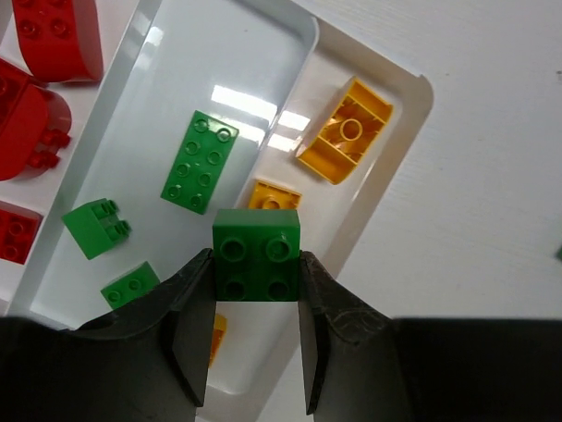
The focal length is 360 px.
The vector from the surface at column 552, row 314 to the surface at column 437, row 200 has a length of one hundred forty-eight millimetres.
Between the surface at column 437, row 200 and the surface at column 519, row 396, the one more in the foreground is the surface at column 519, row 396.
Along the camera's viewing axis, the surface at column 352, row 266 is two hundred eighty-two millimetres out.
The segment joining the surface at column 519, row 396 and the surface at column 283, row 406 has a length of three hundred one millimetres.
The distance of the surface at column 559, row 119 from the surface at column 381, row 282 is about one hundred eighty-six millimetres.
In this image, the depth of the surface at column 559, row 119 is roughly two hundred eighty-four millimetres.
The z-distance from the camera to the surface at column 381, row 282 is two hundred eighty-seven millimetres.
